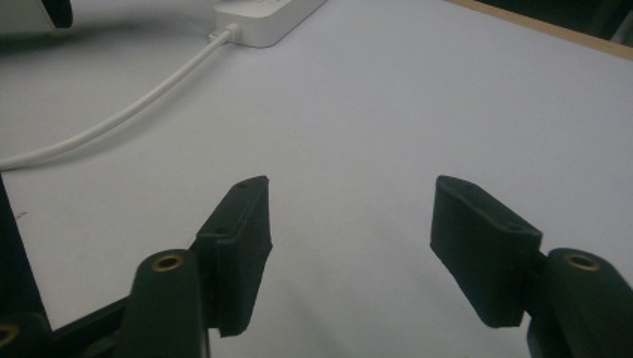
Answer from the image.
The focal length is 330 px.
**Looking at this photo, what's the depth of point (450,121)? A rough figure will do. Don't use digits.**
twenty-five centimetres

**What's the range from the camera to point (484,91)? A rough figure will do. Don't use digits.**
twenty-eight centimetres

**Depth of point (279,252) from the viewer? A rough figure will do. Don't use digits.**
seventeen centimetres

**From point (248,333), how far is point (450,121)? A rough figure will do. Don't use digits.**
twenty-one centimetres

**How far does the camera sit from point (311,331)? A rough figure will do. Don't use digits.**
fourteen centimetres

